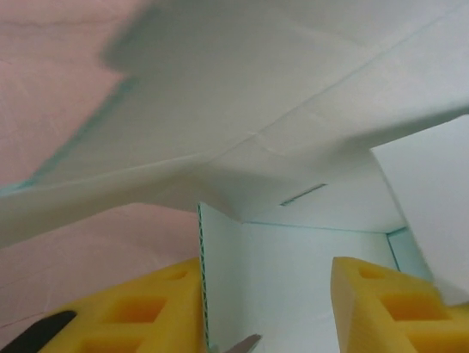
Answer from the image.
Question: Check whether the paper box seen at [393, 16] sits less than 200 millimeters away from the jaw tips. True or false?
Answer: true

